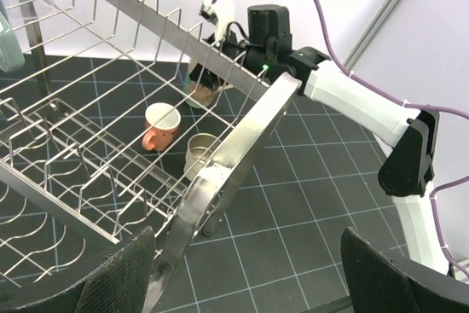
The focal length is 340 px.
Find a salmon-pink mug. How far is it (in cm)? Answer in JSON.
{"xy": [162, 117], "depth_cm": 63.4}
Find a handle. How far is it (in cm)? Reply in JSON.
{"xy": [1, 49], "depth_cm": 26.8}
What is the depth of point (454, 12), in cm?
85.3
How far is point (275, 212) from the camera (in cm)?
75.8
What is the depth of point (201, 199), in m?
0.237
